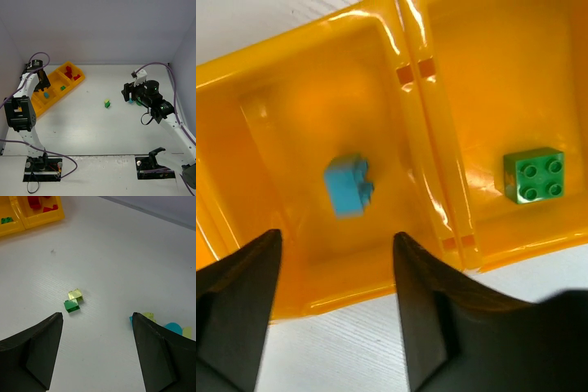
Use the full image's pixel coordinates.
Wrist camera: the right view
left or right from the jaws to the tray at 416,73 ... right
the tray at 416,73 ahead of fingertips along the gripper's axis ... 50 millimetres
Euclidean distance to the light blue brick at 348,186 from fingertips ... 50 millimetres
